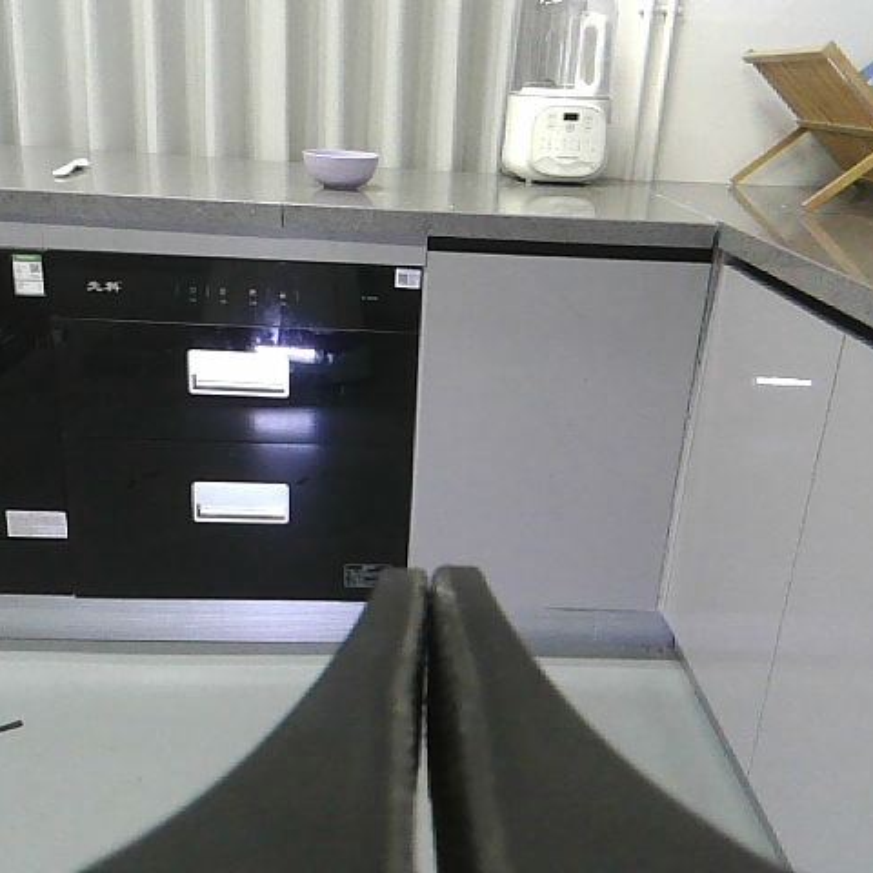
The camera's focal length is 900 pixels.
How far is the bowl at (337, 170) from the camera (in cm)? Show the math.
Actual size ≈ 11.2 cm
Edge pixels: (308, 170), (373, 170)
Size in the image = 373 - 308 = 65 px
Distance = focal length * actual size / size in the image = 900 * 11.2 / 65 = 155.1 cm
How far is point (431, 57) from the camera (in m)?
1.966
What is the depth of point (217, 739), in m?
1.454
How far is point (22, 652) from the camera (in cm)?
162.9
